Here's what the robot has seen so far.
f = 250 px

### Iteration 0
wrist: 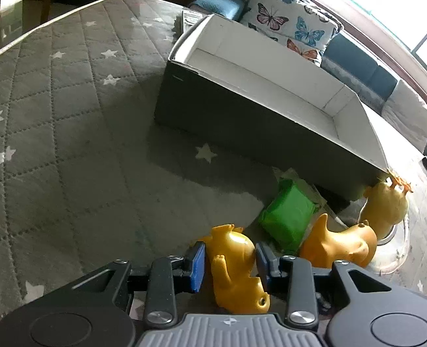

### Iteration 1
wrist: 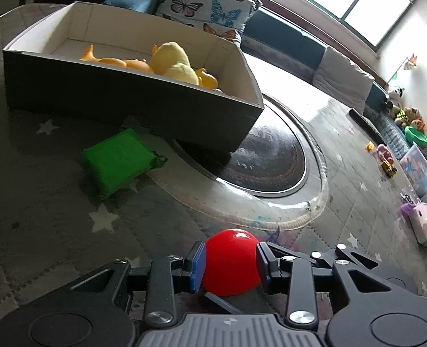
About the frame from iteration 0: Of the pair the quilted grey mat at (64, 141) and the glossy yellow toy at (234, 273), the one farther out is the quilted grey mat.
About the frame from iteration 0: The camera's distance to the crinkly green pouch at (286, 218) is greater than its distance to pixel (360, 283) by 12 cm.
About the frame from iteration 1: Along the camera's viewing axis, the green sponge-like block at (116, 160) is 18 cm out.
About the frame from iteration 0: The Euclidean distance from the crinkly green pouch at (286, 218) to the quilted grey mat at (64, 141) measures 21 cm.
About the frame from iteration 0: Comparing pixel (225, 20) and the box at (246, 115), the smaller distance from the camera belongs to the box at (246, 115).
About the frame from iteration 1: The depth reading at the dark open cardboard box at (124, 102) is 21 cm.
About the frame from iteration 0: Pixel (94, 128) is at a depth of 21 cm.
